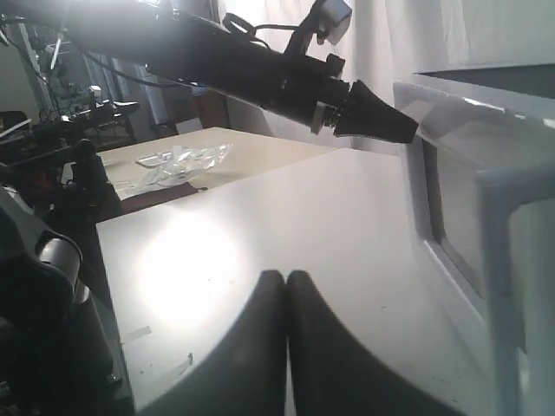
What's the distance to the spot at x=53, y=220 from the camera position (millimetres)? Around 1161 mm.
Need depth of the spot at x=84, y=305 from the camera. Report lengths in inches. Around 15.5 in.
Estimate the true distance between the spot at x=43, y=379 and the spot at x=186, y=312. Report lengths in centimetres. Around 18.0 cm.
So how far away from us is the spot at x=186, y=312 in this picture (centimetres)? Around 54.6 cm.
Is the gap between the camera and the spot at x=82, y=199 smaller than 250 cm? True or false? True.
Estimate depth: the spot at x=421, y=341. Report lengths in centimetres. Around 43.7 cm.
